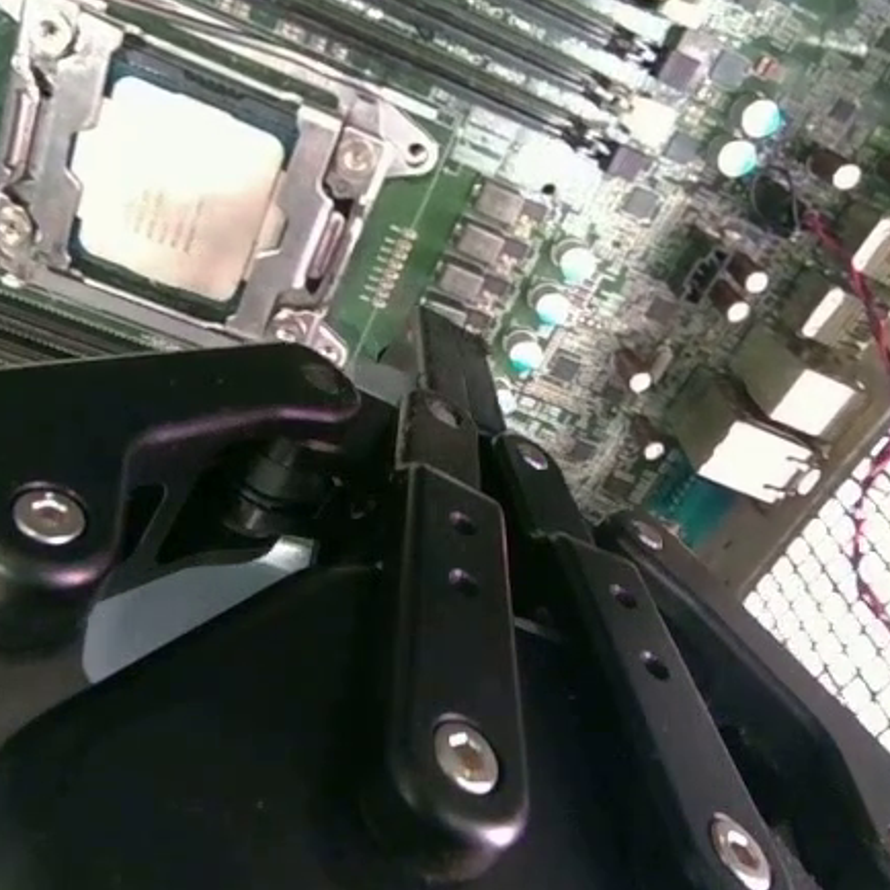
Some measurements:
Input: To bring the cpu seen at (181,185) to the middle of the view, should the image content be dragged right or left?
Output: right
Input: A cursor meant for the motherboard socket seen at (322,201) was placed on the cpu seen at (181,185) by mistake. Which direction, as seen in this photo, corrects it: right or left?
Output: right
